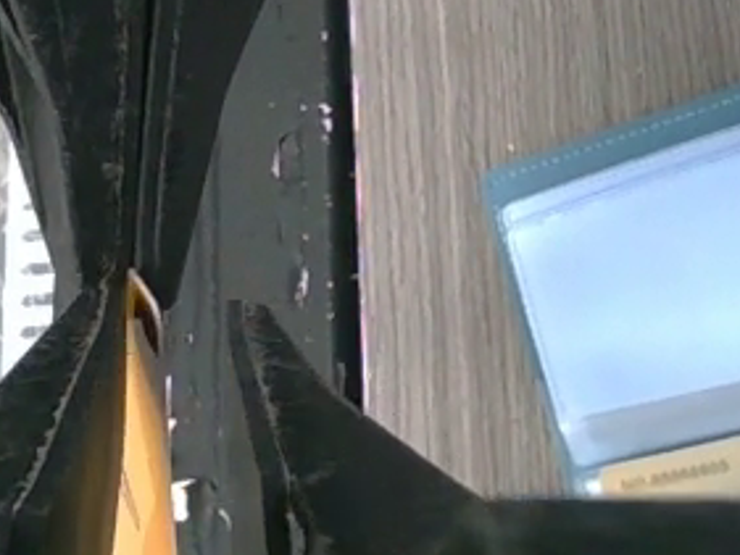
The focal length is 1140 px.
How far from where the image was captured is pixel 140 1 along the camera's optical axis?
0.118 m

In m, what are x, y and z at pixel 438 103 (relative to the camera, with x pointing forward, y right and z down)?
(0.337, 0.019, -0.051)

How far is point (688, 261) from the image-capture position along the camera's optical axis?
0.956ft

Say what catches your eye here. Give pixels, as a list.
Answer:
- orange-yellow credit card (146, 553)

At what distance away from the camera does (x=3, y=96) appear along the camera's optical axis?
0.151 metres

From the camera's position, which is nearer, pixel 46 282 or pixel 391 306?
pixel 391 306

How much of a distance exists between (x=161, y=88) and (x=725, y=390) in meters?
0.196

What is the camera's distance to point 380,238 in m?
0.339

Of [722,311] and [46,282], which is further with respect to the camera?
[46,282]

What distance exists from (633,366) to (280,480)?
207 mm

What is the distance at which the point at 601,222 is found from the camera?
30.1 cm

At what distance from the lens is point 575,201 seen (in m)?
0.306

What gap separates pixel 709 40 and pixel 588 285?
0.237ft

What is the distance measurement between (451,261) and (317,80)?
72mm

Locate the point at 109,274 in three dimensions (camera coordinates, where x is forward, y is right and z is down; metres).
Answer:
(0.144, -0.034, 0.000)

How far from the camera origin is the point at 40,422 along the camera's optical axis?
0.327ft

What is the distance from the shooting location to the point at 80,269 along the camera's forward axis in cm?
14.3
